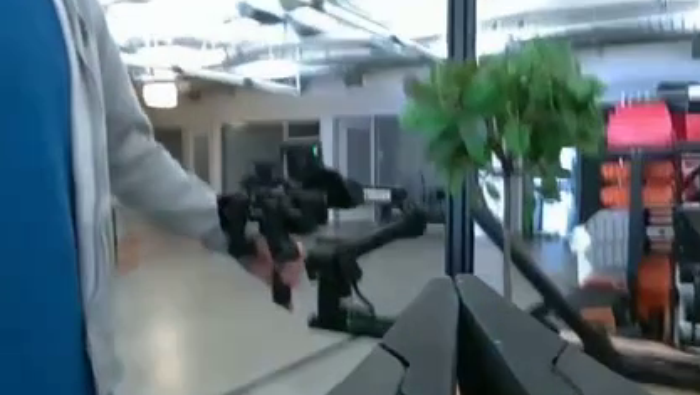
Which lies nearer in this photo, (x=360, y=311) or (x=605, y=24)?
(x=360, y=311)

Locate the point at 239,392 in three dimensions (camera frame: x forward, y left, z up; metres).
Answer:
(2.850, 0.566, -1.009)

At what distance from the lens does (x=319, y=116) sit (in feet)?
17.09

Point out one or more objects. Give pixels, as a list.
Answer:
- grey sleeve (148, 152)

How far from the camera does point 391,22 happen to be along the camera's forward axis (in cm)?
510.3

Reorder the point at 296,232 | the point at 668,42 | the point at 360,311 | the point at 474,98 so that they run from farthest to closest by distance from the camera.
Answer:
the point at 668,42, the point at 360,311, the point at 296,232, the point at 474,98

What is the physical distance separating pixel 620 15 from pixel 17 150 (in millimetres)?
5171

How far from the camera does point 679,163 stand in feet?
8.25

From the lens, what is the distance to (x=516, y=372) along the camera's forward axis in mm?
65

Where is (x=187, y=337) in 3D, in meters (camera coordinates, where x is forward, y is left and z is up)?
(3.696, 1.072, -0.928)

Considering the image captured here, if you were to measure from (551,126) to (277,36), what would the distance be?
502.3cm

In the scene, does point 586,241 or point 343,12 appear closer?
point 586,241

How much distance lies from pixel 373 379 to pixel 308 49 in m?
5.37

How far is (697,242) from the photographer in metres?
0.50

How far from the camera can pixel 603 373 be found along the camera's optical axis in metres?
0.06

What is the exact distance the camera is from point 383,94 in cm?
509.4

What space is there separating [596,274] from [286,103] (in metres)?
3.42

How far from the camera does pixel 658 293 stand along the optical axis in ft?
7.68
